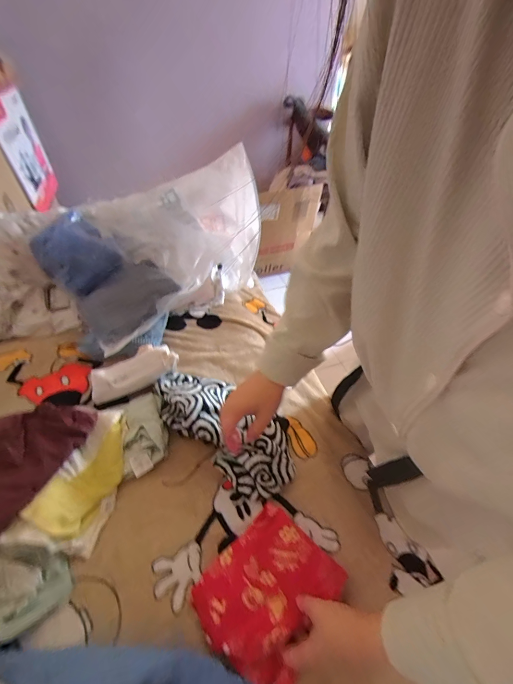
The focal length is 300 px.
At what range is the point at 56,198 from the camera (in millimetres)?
1301

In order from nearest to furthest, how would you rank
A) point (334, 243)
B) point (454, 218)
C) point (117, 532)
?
point (454, 218)
point (334, 243)
point (117, 532)

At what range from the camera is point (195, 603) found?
1.246 ft

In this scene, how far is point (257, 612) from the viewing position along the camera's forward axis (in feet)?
1.198

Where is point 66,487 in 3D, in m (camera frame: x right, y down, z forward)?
(-0.283, 0.216, 0.441)

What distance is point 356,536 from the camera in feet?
1.492

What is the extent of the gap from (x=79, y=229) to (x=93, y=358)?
0.282m

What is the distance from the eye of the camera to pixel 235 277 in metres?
0.765

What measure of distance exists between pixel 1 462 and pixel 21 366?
28.7cm

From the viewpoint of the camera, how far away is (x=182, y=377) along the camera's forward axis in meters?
0.581

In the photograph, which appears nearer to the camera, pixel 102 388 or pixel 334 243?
pixel 334 243

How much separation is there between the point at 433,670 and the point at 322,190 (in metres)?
1.645

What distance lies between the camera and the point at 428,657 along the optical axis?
0.776 ft

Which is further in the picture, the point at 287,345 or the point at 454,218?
the point at 287,345

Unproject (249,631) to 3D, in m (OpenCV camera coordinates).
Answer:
(-0.009, 0.345, 0.353)

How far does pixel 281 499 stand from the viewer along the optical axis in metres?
0.471

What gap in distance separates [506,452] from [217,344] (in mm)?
552

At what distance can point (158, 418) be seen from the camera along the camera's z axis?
1.715 ft

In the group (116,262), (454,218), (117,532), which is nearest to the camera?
(454,218)

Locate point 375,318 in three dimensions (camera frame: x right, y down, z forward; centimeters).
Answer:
(11.0, -2.2, 27.4)

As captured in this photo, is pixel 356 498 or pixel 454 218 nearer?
pixel 454 218

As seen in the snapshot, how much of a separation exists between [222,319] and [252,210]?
0.963 ft

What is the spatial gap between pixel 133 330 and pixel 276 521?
0.436 meters
